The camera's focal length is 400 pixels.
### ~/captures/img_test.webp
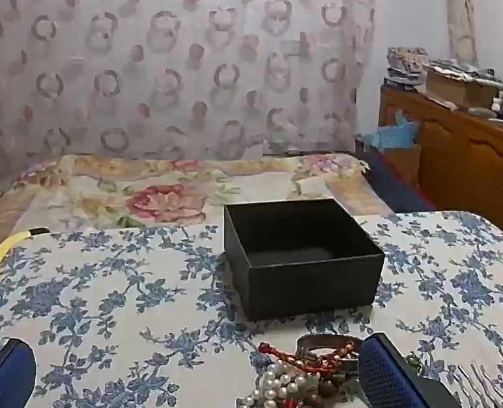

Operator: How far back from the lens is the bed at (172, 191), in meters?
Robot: 1.32
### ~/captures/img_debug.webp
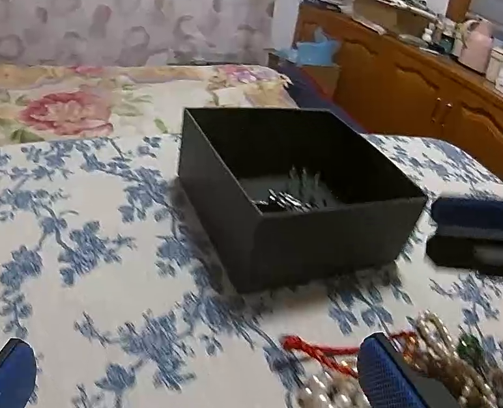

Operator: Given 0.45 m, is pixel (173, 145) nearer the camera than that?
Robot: yes
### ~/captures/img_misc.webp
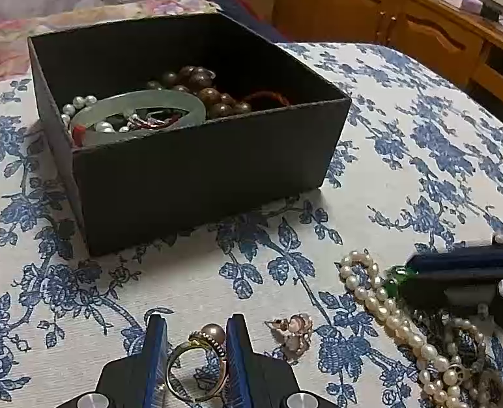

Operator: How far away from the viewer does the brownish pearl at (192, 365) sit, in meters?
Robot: 0.13
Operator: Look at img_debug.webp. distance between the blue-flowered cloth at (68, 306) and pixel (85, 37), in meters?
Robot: 1.97
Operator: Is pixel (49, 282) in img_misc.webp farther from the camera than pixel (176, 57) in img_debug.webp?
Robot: no
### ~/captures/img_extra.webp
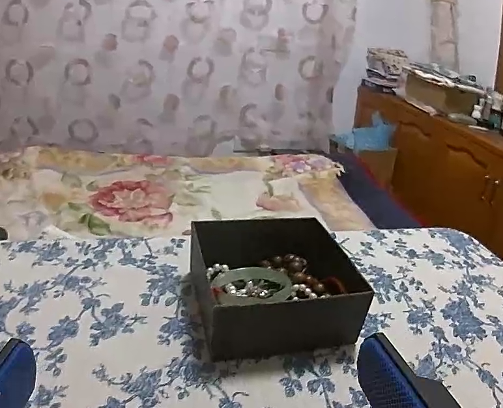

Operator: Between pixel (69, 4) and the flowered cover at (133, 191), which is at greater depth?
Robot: pixel (69, 4)
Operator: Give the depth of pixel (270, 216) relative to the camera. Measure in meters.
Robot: 1.18
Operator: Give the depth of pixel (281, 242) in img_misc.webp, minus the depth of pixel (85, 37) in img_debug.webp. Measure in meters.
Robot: -1.59
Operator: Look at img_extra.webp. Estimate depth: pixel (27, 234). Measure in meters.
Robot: 0.87
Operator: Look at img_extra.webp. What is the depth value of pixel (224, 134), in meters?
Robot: 2.26
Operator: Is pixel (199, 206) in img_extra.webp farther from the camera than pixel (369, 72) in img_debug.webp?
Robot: no
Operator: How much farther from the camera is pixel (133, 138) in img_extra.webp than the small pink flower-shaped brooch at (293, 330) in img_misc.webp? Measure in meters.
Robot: 1.98
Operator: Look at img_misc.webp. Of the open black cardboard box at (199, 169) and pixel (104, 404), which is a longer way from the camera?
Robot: open black cardboard box at (199, 169)
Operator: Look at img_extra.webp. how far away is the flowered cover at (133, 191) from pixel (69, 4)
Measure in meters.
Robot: 1.24
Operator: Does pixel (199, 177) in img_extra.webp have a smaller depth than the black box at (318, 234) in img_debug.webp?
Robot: no
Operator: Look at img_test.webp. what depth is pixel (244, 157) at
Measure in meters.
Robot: 2.36
